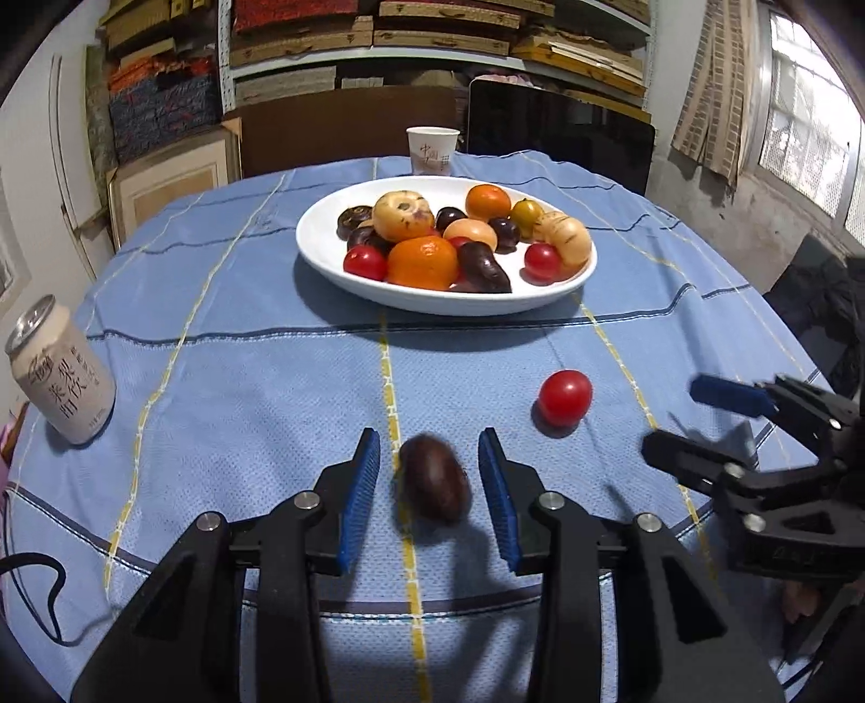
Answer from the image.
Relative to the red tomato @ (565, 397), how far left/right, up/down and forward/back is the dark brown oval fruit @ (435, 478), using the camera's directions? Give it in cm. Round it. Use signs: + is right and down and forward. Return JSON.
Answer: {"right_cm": -7, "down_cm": 2, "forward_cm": -4}
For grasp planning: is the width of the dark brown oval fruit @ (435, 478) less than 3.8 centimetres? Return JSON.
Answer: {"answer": true}
